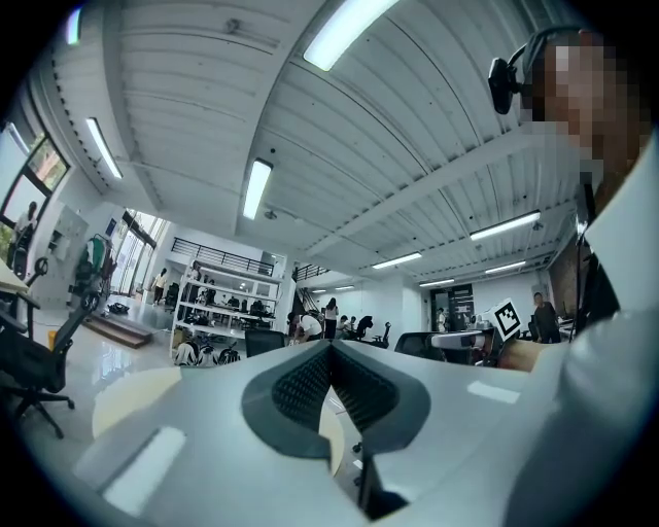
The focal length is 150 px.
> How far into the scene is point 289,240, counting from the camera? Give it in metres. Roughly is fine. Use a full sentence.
Point 289,240 is at a depth of 3.79 metres.
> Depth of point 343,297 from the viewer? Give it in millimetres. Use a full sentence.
The range from the camera to point 343,297 is 5887 millimetres.
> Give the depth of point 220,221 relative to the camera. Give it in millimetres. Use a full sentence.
The z-distance from the camera to point 220,221 is 3092 millimetres.
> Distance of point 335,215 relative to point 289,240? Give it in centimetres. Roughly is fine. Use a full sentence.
Measured point to point, point 289,240 and point 335,215 are 158 centimetres apart.
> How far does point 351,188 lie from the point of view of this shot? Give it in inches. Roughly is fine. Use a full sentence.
The distance between the lens and point 351,188 is 80 inches.
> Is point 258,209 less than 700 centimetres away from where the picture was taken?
Yep
